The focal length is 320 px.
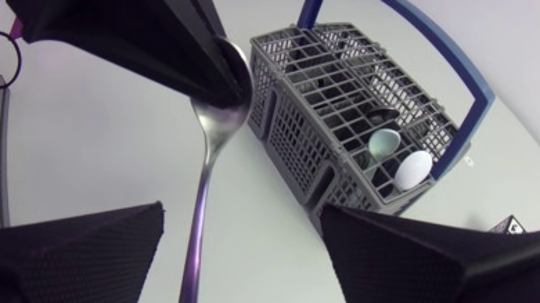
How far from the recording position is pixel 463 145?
21.0cm

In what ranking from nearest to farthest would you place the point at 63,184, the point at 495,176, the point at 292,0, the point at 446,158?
the point at 446,158 → the point at 63,184 → the point at 495,176 → the point at 292,0

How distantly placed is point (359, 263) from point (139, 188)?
11.65 inches

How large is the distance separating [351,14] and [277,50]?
40.7 cm

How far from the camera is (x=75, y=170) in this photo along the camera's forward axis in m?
0.318

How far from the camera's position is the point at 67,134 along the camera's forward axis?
0.343m

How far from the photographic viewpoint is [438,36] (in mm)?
197

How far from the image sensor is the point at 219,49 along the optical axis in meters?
0.106

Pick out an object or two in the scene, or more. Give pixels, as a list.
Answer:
- metal spoon (208, 159)

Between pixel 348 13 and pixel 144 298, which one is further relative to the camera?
pixel 348 13

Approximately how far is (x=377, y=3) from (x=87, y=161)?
72.6 centimetres

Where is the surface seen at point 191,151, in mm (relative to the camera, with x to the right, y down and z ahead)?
(-92, 1, 363)

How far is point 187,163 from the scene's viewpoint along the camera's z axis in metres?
0.352

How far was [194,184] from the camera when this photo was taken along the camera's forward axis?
1.110ft

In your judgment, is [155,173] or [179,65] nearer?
[179,65]

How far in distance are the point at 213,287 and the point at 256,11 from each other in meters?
0.502

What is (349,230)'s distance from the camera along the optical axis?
8.7cm

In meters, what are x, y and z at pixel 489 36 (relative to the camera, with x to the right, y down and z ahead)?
(0.495, -0.242, 0.542)
